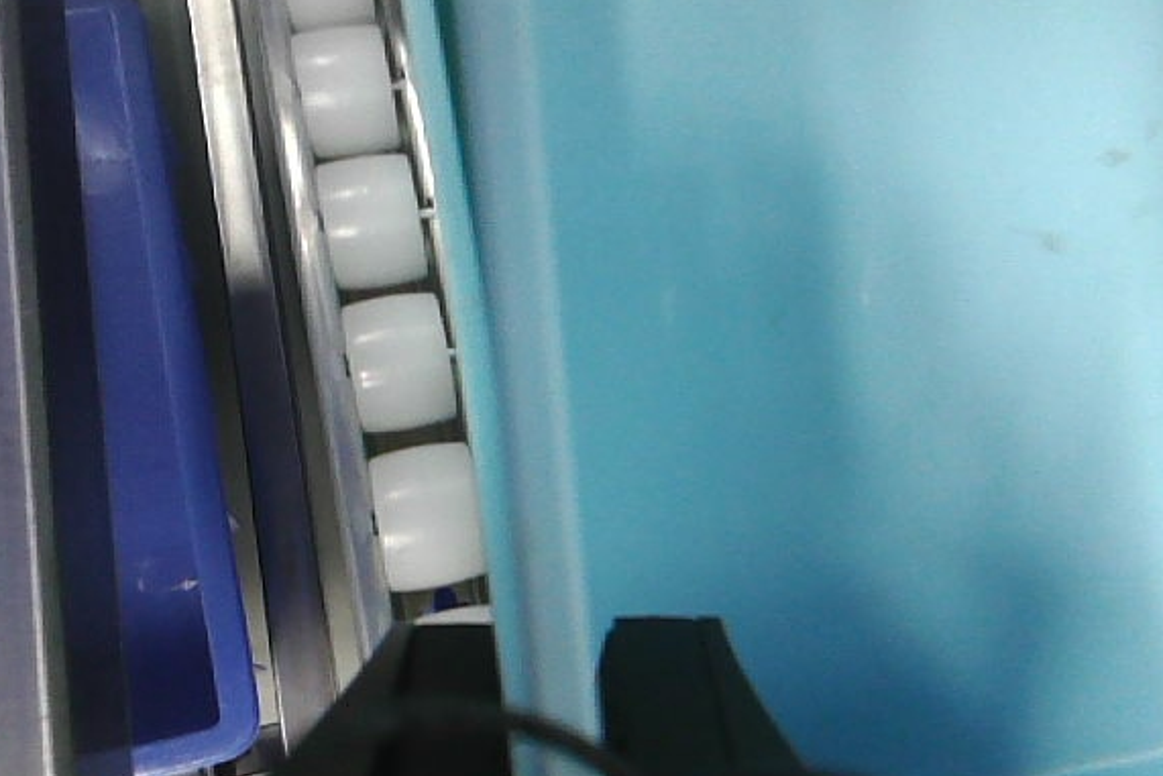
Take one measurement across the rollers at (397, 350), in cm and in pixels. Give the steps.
Actual size ≈ 3.2 cm
Edges: (387, 296), (413, 427)
Size in pixels = √((413 - 387)² + (427 - 296)²) = 134 px
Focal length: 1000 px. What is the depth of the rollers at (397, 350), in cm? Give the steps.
Depth = focal length × actual size / size in pixels = 1000 × 3.2 / 134 = 23.9 cm
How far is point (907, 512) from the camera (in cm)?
18.1
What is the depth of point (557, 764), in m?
0.09
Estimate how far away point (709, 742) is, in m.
0.09
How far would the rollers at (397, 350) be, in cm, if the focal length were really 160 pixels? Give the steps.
Depth = focal length × actual size / size in pixels = 160 × 3.2 / 134 = 3.8 cm
